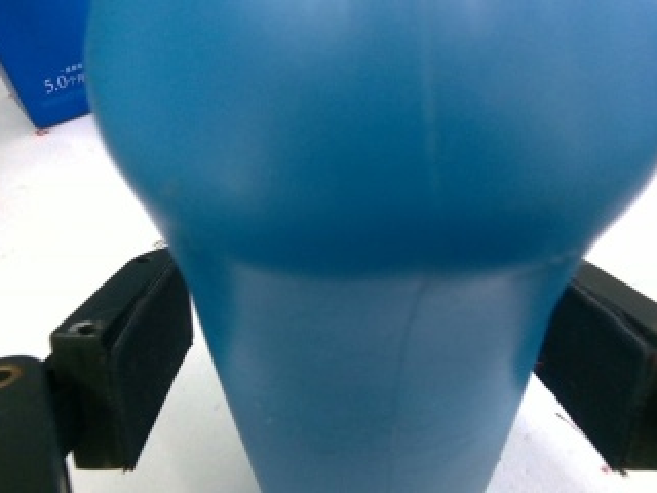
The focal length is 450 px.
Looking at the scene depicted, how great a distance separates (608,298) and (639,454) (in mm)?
24

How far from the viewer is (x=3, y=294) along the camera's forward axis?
0.226 m

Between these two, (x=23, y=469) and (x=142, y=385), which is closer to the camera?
(x=23, y=469)

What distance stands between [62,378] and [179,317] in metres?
0.029

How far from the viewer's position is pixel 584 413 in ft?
0.263

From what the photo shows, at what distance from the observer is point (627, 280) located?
22.2cm

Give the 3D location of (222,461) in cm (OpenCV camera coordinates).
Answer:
(-4.0, 8.0, 16.5)

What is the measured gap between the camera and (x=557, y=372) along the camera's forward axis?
0.088 m

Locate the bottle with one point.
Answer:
(389, 206)

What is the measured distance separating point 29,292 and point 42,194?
9.2 cm

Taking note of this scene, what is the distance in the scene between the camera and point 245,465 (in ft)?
0.540

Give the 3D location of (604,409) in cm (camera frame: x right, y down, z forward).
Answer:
(4.5, 2.7, 7.5)

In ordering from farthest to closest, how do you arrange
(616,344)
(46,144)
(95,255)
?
(46,144), (95,255), (616,344)

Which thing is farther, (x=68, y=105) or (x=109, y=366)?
(x=68, y=105)

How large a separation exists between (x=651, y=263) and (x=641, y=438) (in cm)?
19.7

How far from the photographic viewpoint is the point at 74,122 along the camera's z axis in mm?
357

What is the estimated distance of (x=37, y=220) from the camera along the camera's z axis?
26.8 cm

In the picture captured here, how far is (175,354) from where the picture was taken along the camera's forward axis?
8.9 cm
